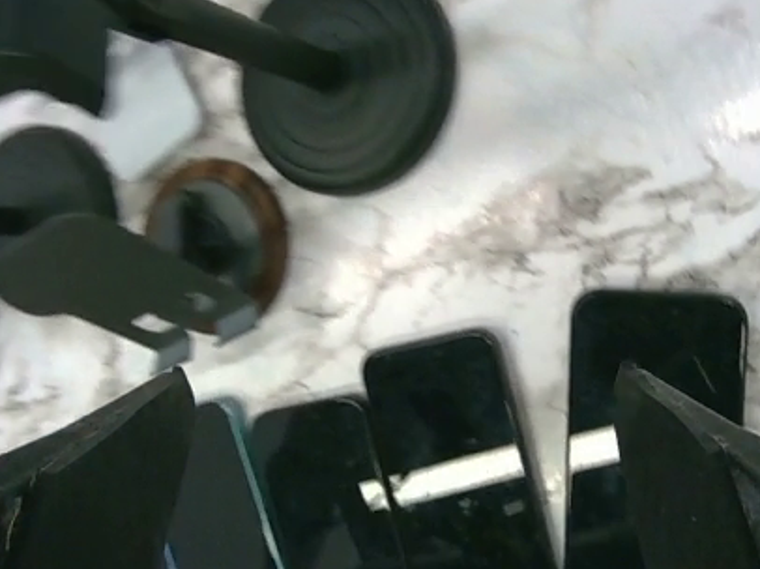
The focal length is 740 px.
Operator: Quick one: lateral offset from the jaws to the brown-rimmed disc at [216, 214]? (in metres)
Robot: 0.104 m to the left
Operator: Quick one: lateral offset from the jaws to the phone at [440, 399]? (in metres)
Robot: 0.011 m to the right
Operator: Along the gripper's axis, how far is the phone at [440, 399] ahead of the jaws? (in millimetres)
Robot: 103 mm
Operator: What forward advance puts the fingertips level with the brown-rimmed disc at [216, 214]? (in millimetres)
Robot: 196 mm
